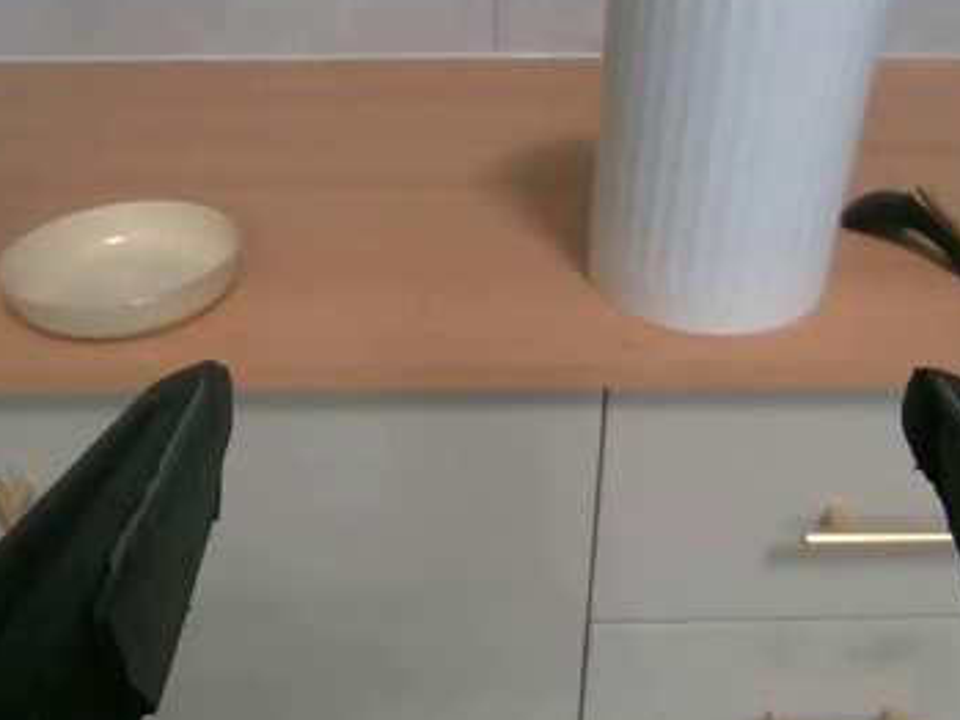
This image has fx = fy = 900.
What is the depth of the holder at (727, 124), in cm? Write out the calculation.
Real size ≈ 12.9 cm
Opposite edges: (600, 116), (858, 133)
Size in pixels = √((858 − 600)² + (133 − 116)²) = 259 px
Depth = focal length × real size ÷ size in pixels = 900 × 12.9 ÷ 259 = 44.8 cm
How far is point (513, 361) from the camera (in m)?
0.474
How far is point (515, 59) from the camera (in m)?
0.922
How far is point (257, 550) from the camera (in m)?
0.582
